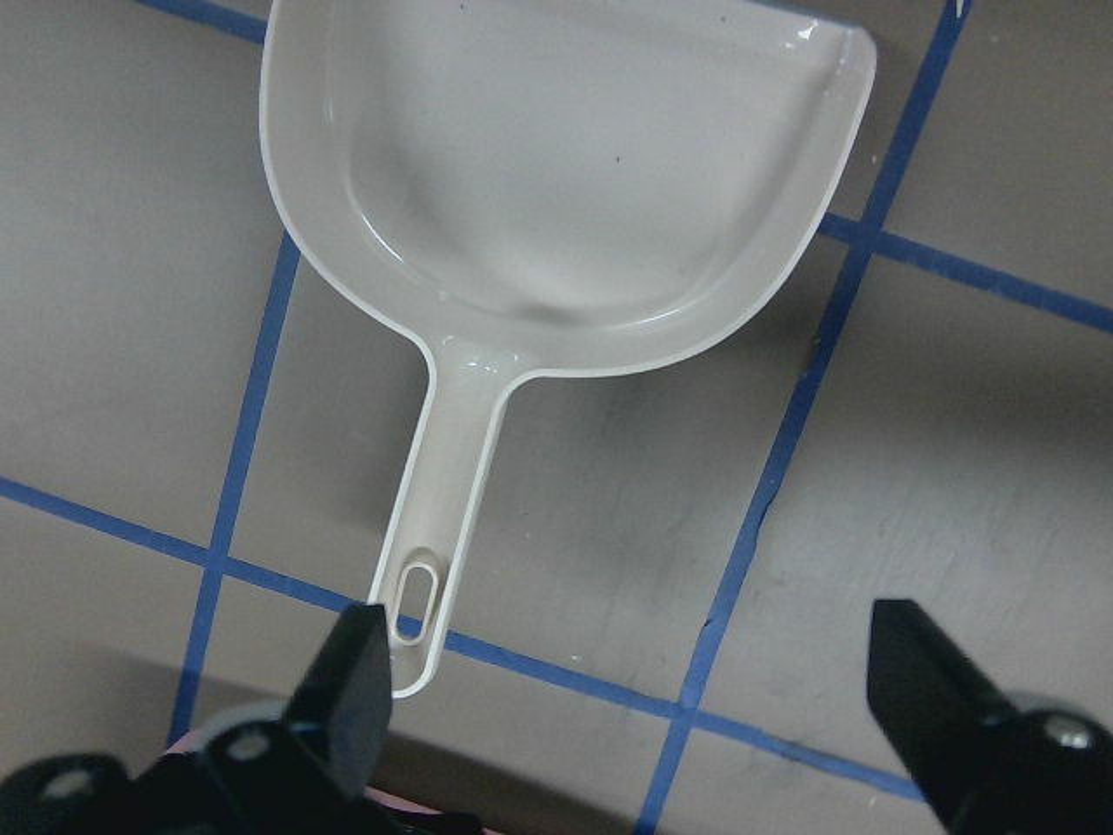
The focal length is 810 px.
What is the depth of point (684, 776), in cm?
40.2
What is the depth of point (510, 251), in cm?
36.1
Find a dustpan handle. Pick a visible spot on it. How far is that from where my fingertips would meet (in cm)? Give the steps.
Where the fingertips would meet: pixel (629, 612), depth ≈ 15.9 cm
Dustpan handle: pixel (439, 500), depth ≈ 30.9 cm
Ahead = object depth − fingertip depth = 30.9 − 15.9 = 15.0 cm
Right of the fingertips ≈ -6.1 cm
Down from the fingertips ≈ -0.6 cm
Straight-line distance = √(ahead² + right² + down²) = √(15.0² + (-6.1)² + (-0.6)²) = 16.2 cm
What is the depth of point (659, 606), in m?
0.388
